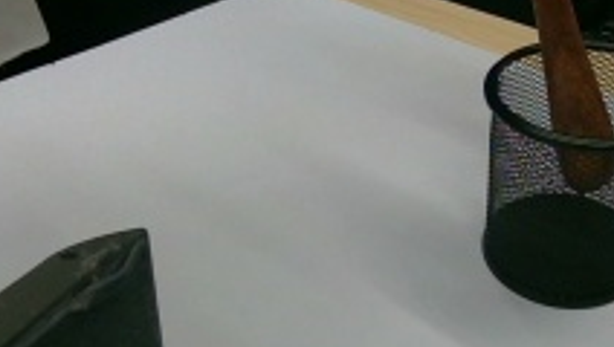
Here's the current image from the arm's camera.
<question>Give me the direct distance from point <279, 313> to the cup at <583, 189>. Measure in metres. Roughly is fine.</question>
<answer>Straight line: 0.15 metres.</answer>
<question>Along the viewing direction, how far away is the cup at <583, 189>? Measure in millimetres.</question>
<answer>Around 241 millimetres.</answer>
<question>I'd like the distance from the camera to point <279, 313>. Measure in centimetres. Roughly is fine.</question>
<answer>31 centimetres, roughly.</answer>
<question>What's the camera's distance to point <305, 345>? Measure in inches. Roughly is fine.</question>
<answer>That's 11 inches.</answer>
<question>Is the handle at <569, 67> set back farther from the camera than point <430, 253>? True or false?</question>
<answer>False.</answer>
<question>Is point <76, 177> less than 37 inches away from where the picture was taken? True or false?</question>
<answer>True.</answer>
